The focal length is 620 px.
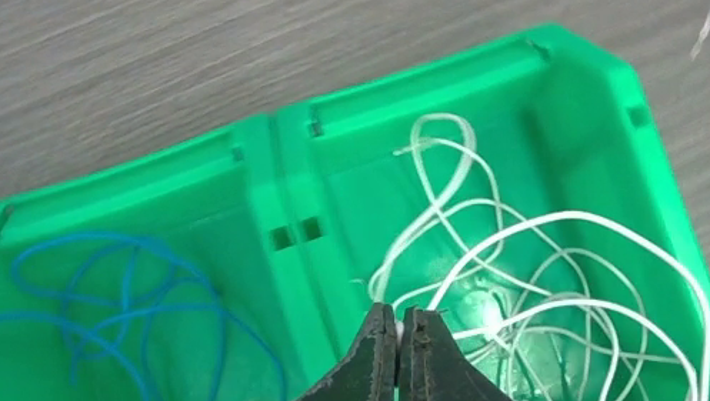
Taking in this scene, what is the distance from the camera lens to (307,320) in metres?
0.190

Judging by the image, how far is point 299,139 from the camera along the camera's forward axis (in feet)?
0.731

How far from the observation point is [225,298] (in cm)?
27.0

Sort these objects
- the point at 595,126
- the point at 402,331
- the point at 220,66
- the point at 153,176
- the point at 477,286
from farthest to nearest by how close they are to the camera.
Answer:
1. the point at 220,66
2. the point at 477,286
3. the point at 153,176
4. the point at 595,126
5. the point at 402,331

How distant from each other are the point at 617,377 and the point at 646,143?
0.368ft

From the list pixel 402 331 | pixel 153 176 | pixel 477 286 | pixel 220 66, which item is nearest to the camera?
pixel 402 331

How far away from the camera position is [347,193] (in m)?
0.273

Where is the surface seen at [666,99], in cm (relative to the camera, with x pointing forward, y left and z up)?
(27.4, -14.4, 4.7)

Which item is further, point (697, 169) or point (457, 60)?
point (697, 169)

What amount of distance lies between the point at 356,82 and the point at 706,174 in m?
0.165

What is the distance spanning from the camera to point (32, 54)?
0.969 feet

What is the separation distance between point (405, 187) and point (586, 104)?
0.087 metres

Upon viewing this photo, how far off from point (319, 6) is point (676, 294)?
0.644 ft

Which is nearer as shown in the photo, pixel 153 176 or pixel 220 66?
pixel 153 176

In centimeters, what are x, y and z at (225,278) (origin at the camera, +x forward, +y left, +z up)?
(27.1, 5.5, -3.4)

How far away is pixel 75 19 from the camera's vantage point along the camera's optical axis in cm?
29.7

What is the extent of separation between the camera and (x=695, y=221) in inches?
10.44

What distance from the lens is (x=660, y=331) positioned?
20.8 cm

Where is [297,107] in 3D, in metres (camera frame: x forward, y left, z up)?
(0.245, 0.021, 0.035)

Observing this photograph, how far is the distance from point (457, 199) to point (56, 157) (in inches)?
7.00

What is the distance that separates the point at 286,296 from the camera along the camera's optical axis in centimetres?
19.2

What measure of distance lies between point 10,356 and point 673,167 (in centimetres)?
27.5

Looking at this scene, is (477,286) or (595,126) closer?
(595,126)
